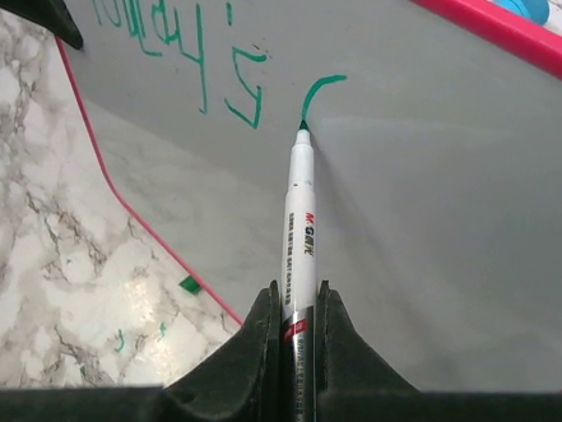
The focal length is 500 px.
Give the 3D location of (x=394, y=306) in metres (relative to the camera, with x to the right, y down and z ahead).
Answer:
(0.047, 0.039, 0.201)

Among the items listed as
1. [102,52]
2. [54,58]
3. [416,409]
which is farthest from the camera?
[54,58]

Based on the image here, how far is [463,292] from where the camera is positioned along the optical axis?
16.2cm

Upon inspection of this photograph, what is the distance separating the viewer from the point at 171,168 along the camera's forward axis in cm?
32.1

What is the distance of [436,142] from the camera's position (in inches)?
5.51

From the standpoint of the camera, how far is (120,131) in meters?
0.359

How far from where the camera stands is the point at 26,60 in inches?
24.10

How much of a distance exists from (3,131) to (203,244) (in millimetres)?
338

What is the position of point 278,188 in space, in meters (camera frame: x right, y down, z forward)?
(-0.001, -0.010, 0.226)

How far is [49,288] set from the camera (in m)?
0.449

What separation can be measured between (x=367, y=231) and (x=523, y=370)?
73 millimetres

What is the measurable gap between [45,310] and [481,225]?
40.3 centimetres

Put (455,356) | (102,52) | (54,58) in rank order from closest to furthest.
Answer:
(455,356) → (102,52) → (54,58)

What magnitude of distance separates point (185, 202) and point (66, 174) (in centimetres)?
23.3

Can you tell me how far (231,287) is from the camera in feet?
1.141

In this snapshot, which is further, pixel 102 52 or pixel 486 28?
pixel 102 52

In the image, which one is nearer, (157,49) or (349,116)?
(349,116)

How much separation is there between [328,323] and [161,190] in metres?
0.268

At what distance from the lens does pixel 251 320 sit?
0.111 metres

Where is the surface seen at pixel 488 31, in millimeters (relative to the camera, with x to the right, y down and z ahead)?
(47, -41, 112)

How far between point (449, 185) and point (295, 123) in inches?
2.68

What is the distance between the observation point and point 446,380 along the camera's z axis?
200 mm

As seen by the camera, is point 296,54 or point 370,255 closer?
point 296,54
